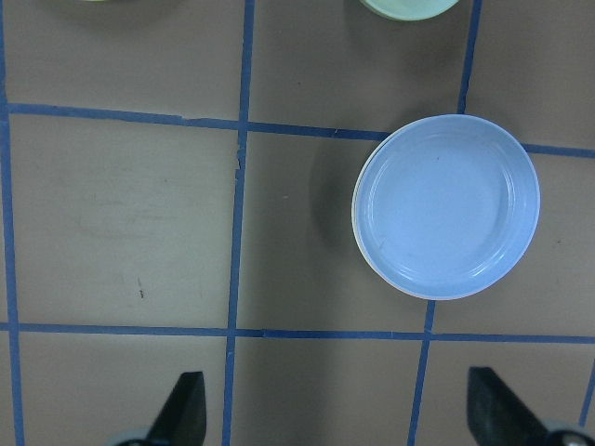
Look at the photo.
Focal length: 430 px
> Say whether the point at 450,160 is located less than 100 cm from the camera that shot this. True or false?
True
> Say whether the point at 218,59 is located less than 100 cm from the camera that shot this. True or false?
True
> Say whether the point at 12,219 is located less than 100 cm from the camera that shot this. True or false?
True
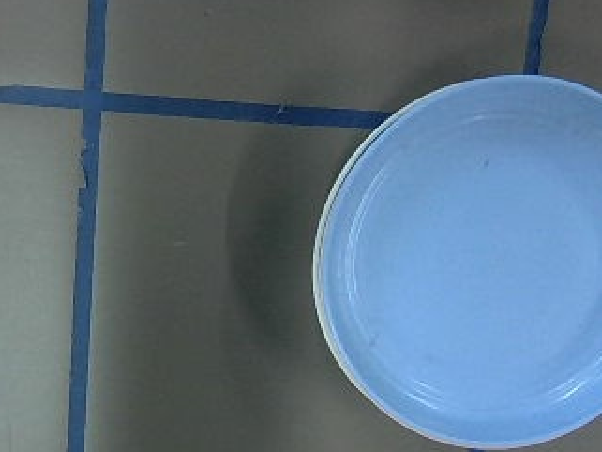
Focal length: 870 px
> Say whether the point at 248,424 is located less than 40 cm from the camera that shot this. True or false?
False
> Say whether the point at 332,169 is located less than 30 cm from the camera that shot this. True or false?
False
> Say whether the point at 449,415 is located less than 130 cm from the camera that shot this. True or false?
True
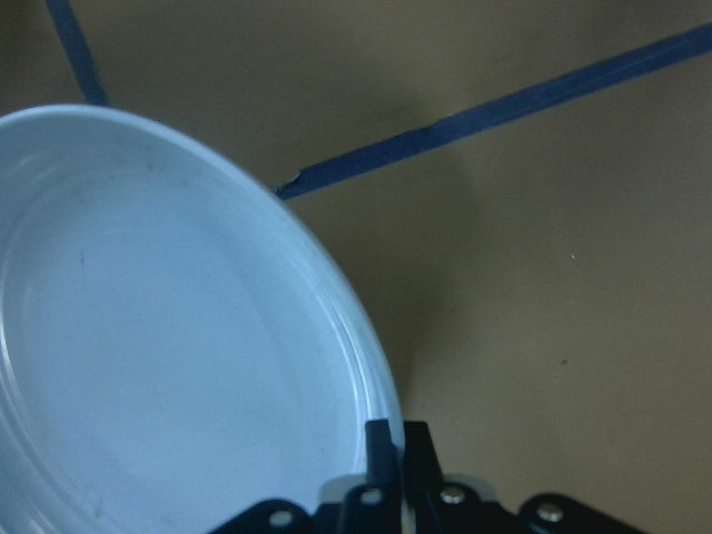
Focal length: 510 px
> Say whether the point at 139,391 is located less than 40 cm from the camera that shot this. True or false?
True
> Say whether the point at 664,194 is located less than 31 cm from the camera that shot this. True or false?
True
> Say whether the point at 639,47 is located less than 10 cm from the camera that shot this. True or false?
False
